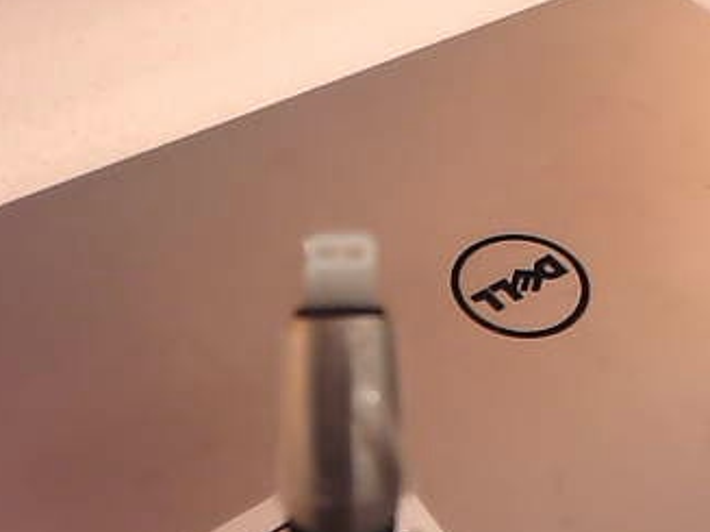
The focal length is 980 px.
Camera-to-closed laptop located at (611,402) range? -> 25.3 centimetres
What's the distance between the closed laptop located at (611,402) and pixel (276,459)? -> 8.6 centimetres
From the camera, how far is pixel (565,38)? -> 36.9 centimetres
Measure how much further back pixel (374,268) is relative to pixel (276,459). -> 4.2 centimetres
